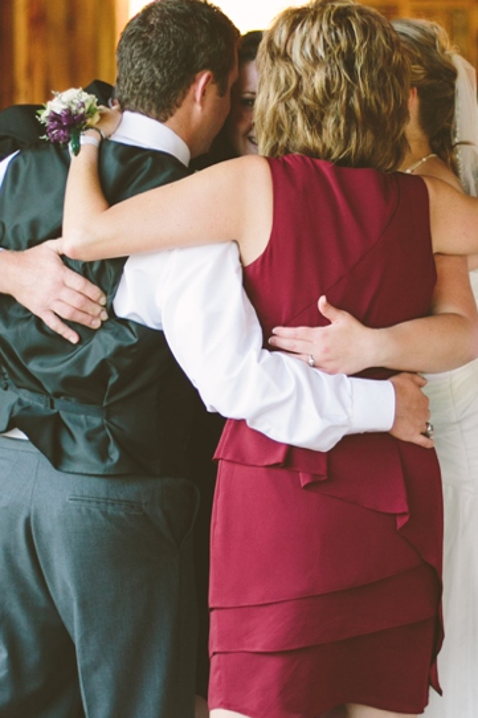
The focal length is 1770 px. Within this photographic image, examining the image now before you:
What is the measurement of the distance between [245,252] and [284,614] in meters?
0.50

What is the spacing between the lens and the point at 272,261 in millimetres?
2441

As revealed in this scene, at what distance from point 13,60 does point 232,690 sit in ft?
27.8

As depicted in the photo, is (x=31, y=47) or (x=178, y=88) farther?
(x=31, y=47)

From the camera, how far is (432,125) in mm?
2841

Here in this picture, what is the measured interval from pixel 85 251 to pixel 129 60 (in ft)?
1.02

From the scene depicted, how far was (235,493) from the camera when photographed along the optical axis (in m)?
2.49

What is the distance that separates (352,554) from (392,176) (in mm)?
533

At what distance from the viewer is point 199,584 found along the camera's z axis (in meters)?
2.86

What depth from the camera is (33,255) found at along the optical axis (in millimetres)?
2553

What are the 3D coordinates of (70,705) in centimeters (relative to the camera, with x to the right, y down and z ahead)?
(-25, 52, 271)

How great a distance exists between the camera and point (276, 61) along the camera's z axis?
2.46 metres

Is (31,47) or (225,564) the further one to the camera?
(31,47)

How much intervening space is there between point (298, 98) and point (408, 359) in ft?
1.31

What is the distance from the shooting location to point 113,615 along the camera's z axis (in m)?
2.58

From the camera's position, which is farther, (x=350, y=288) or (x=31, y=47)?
(x=31, y=47)

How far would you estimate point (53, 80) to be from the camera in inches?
415

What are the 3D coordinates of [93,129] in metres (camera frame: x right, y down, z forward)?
(-0.21, -0.34, 2.58)

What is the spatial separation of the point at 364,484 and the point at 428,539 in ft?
0.50

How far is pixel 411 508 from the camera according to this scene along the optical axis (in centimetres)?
252

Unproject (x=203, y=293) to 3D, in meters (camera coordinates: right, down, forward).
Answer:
(-0.05, -0.09, 2.41)
